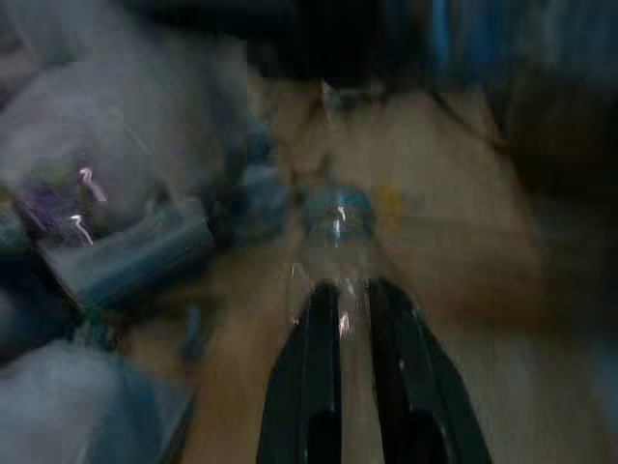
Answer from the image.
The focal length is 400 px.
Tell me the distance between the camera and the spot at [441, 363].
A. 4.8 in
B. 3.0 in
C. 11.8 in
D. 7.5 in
B
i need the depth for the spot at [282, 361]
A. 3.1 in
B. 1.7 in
A
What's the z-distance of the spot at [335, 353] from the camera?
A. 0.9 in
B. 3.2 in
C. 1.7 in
B
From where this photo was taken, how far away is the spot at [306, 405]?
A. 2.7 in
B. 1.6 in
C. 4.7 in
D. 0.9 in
A
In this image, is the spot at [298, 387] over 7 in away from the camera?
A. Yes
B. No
B
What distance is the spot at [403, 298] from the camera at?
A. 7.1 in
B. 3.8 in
B
